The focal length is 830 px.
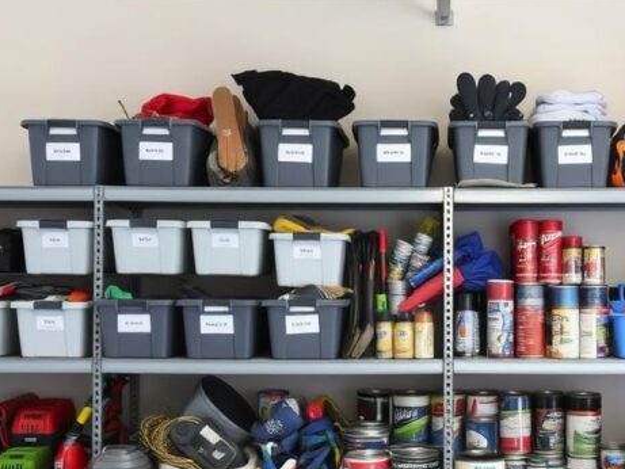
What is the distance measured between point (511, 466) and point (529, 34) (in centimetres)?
215

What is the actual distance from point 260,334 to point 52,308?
88 cm

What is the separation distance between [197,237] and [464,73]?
4.53ft

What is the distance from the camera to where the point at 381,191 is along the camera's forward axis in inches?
140

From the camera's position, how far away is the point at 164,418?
382cm

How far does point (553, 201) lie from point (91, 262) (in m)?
2.04

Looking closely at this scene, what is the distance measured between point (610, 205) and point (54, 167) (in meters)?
2.53

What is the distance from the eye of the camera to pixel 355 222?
166 inches

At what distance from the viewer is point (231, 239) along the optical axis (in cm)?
370

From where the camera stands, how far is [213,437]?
3.58 meters

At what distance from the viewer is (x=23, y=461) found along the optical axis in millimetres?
3896

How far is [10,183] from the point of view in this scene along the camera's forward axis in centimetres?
455

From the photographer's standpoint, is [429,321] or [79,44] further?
[79,44]

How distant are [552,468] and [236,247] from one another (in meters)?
1.72

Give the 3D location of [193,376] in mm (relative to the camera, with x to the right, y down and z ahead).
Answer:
(-584, 715, 4296)

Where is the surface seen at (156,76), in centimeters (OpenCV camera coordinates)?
(-77, -80, 444)

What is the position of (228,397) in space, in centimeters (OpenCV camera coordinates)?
(-38, 77, 396)

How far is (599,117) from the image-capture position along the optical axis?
141 inches

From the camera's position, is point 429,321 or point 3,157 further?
point 3,157

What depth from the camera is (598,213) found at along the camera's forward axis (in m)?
3.99

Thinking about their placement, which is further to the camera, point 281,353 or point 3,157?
point 3,157
